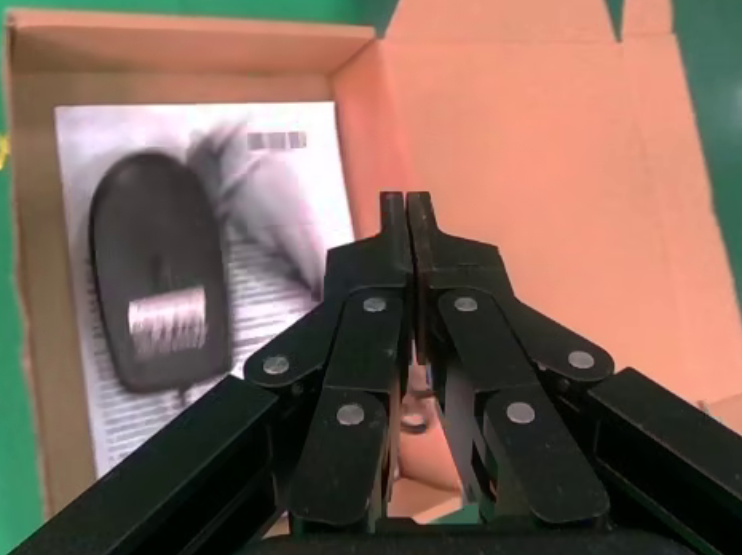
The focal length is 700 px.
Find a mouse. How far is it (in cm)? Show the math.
Location: (157, 263)
Opposite edges: (144, 151), (172, 387)
Apparent span = sqrt((172 - 144)**2 + (387 - 151)**2) = 238 px
Real span ~ 11.1 cm
Depth = focal length * real span / apparent span = 700 * 11.1 / 238 = 32.6 cm
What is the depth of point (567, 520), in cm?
7.3
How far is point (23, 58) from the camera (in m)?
0.316
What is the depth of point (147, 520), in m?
0.075
